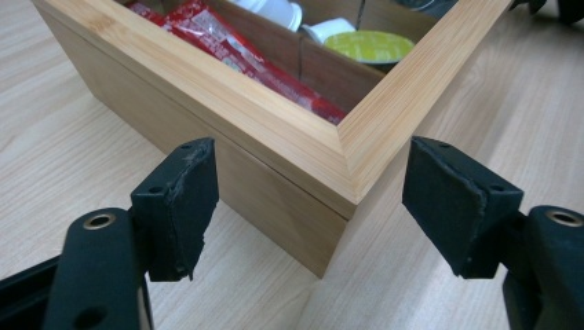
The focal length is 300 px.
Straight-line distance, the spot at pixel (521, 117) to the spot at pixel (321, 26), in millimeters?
About 181 mm, straight-line.

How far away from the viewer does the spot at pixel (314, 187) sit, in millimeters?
Depth: 104 mm.

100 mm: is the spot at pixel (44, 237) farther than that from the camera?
yes

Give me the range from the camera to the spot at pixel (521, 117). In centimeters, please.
Depth: 24.2 cm.

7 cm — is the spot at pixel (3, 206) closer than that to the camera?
no

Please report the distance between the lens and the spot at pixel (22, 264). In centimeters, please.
It's about 16.3 cm away.

